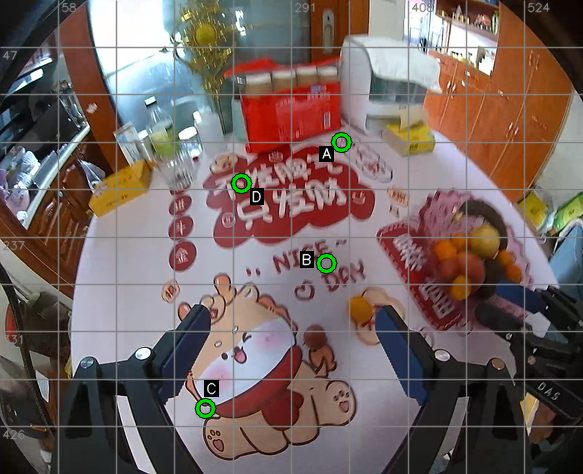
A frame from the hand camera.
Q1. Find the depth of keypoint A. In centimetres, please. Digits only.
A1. 54.6

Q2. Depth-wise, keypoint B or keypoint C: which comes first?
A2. keypoint C

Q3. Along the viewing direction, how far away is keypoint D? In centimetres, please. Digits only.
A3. 46.1

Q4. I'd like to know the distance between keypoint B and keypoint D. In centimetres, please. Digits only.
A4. 25.7

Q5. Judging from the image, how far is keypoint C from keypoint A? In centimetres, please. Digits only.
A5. 64.3

